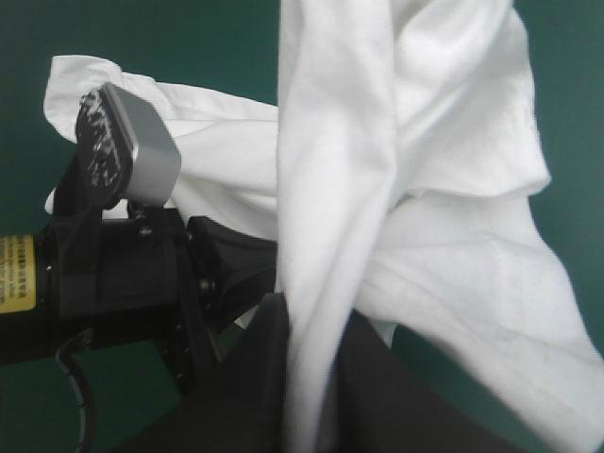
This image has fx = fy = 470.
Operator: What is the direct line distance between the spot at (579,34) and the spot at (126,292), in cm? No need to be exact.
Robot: Approximately 26cm.
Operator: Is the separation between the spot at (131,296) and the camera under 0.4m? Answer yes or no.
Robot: Yes.
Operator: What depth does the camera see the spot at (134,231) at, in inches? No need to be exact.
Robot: Approximately 8in.
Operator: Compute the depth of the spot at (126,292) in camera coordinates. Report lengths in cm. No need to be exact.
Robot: Approximately 19cm.
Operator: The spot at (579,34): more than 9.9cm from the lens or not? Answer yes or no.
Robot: Yes.
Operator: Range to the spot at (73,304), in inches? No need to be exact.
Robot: Approximately 7in.
